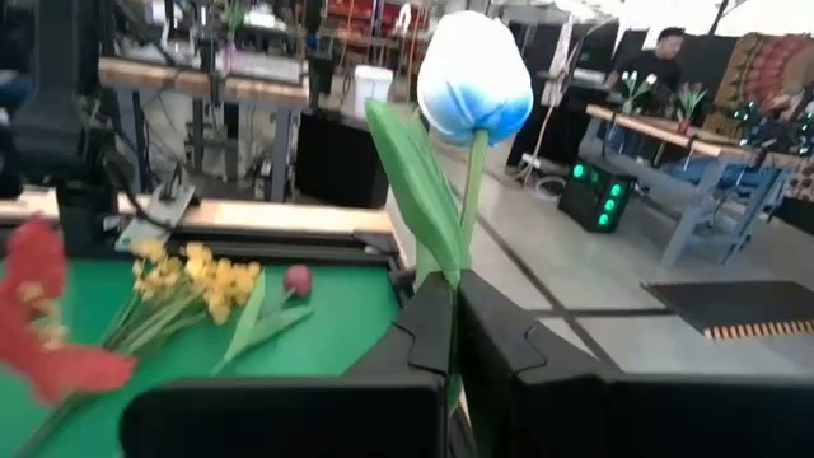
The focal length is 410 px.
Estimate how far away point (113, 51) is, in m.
1.696
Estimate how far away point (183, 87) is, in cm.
154.8
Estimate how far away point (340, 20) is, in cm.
477.8
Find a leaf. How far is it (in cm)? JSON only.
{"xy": [242, 337], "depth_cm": 38.5}
